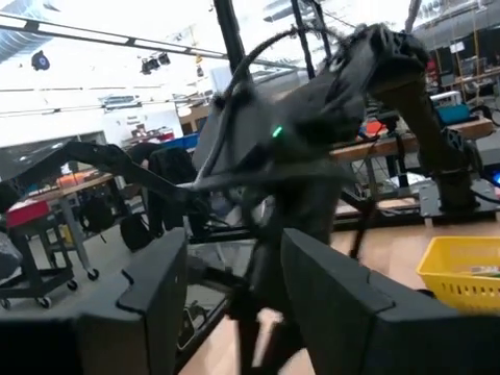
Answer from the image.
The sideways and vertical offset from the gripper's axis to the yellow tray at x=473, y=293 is thirty centimetres right and twenty centimetres down.
